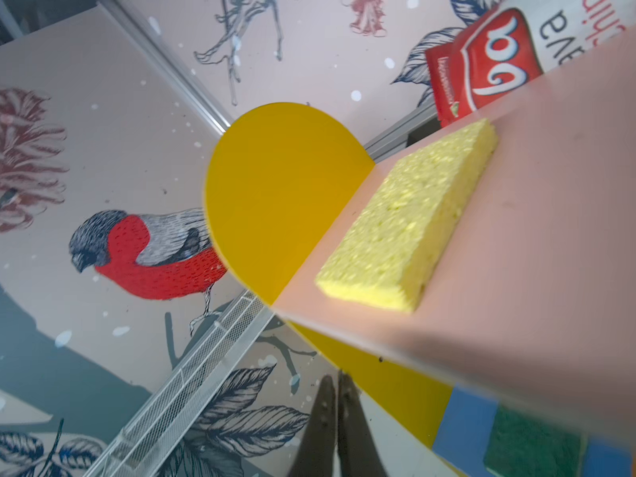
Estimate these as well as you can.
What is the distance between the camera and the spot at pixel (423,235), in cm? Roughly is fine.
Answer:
12 cm
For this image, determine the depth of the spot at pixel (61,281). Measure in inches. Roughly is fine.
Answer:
19 in
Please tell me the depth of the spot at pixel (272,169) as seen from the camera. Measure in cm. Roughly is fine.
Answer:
26 cm
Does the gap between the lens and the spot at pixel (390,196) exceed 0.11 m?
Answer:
yes
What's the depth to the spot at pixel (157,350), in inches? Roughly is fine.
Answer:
21 in
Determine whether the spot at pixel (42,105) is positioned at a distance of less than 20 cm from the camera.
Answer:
no
